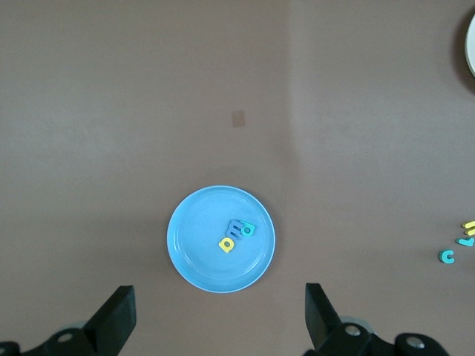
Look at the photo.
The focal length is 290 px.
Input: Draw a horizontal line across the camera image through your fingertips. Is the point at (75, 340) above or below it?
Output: Below.
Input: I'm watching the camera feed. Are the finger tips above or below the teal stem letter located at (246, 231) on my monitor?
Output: Below.
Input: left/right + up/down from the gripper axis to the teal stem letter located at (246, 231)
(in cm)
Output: 2.3cm to the right, 6.3cm down.
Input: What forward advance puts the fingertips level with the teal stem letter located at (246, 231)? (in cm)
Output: 36.9cm.
